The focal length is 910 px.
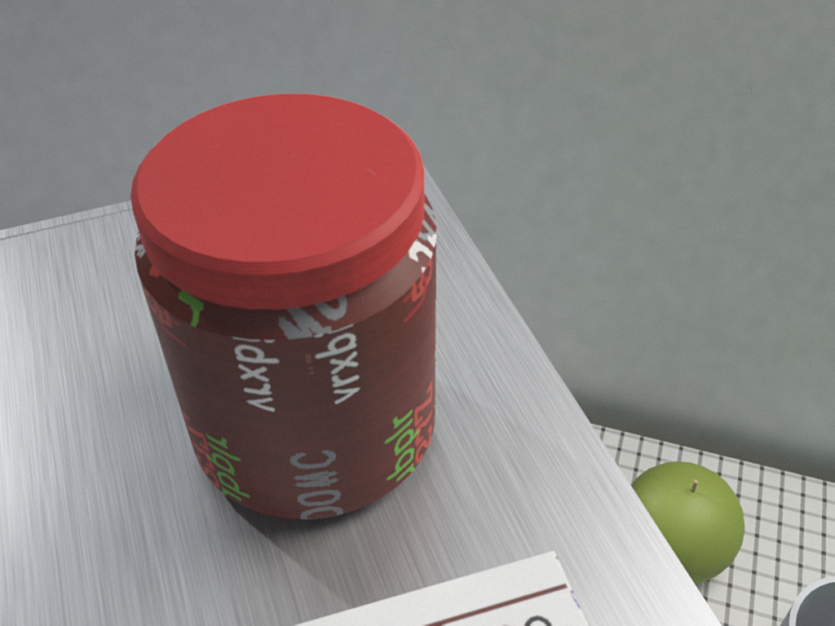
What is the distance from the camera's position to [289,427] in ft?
0.771

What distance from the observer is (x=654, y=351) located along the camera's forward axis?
635mm

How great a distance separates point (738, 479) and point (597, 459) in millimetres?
400

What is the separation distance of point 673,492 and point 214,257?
0.424m

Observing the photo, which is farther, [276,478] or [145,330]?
[145,330]

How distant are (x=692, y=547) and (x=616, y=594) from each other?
31.2 cm

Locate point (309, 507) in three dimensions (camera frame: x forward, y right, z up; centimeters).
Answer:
(26.2, -3.1, -5.6)

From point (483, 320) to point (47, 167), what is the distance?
19.67 inches

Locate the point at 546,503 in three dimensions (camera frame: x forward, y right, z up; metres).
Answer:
(0.277, 0.039, -0.058)

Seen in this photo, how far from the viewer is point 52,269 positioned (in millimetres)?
353

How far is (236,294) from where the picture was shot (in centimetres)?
20.6

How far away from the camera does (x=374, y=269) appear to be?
0.696ft

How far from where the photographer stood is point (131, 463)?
0.946ft

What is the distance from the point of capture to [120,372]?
31.5 centimetres

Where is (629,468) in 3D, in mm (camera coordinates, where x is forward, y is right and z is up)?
(650, 152, -111)

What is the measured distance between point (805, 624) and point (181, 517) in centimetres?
38.6

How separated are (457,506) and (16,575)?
5.11 inches

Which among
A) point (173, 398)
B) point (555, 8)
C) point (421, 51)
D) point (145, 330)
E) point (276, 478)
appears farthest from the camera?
point (421, 51)

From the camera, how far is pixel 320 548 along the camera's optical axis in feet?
0.874

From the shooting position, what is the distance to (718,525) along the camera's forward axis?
0.544 metres

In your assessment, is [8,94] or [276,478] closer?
[276,478]

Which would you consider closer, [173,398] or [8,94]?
[173,398]

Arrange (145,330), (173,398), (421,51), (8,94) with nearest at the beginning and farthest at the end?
(173,398) → (145,330) → (421,51) → (8,94)
